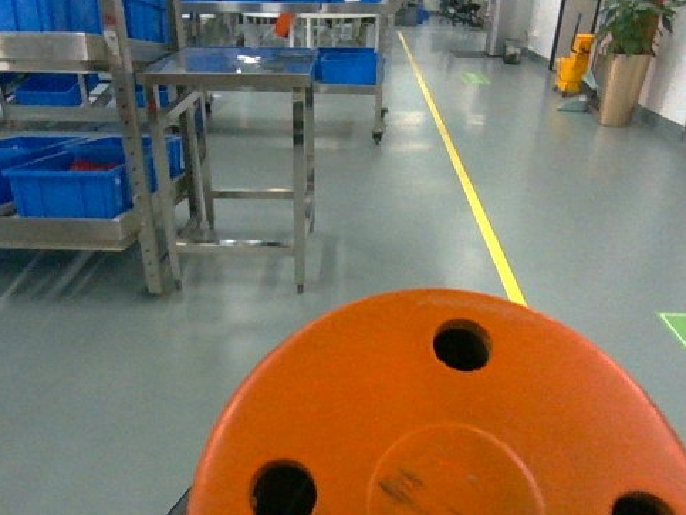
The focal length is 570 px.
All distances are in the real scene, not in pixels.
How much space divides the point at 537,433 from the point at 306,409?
0.100 ft

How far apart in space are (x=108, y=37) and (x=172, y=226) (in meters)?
0.657

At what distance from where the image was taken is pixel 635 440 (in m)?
0.073

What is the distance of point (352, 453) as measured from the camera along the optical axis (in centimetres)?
7.3

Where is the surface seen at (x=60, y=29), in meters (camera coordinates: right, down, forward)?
(-0.795, -0.640, 1.620)

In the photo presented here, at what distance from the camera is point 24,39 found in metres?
1.563

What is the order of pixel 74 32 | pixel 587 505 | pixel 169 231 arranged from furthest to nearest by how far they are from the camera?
1. pixel 169 231
2. pixel 74 32
3. pixel 587 505

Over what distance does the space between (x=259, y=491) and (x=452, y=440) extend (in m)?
0.026

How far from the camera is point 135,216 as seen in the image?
1.950 metres

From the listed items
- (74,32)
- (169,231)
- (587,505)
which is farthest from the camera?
(169,231)

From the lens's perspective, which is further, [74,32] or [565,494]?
[74,32]

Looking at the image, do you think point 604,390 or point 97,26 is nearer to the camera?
point 604,390

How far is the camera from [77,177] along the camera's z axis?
1796 mm

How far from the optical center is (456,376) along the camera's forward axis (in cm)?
7.9

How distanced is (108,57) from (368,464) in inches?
74.07

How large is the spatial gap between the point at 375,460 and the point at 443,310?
24 mm

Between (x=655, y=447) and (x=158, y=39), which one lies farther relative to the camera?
(x=158, y=39)

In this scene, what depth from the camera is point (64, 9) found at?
163.4 cm

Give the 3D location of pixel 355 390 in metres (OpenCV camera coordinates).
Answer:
(0.002, 0.018, 0.078)

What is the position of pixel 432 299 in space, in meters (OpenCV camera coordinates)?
(0.013, 0.006, 0.085)

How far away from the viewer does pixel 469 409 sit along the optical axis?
0.076 meters

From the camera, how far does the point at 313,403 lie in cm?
7.7

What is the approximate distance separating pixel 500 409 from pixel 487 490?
1.1cm
